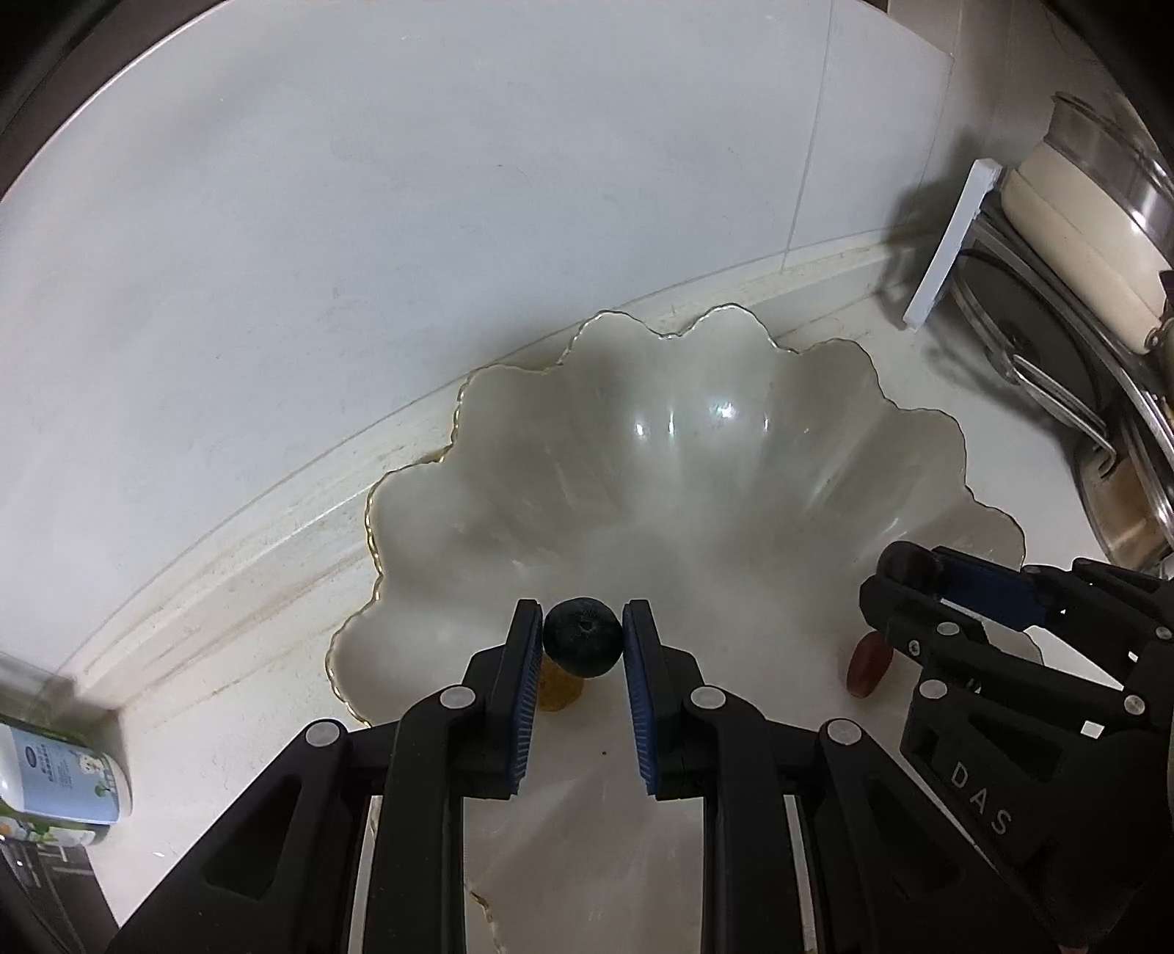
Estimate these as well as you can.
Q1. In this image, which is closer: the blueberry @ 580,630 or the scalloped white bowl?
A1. blueberry

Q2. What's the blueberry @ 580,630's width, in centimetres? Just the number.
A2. 2

